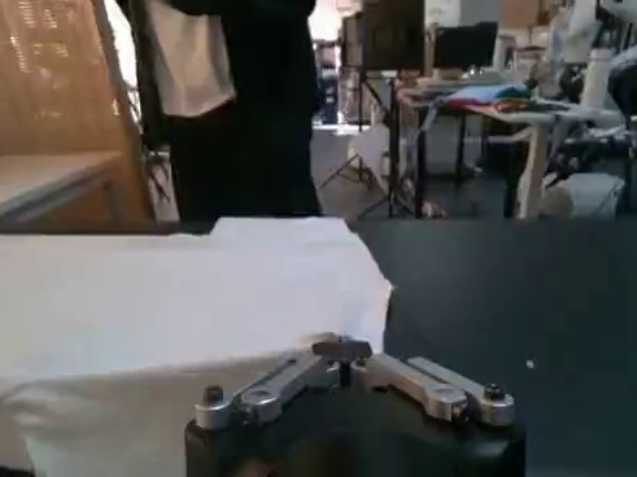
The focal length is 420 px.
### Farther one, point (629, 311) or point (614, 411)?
Point (629, 311)

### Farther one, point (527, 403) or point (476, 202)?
Point (476, 202)

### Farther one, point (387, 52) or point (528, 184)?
Point (387, 52)

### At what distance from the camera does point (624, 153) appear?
Approx. 1.36 m

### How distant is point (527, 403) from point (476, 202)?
Approx. 3.01 m

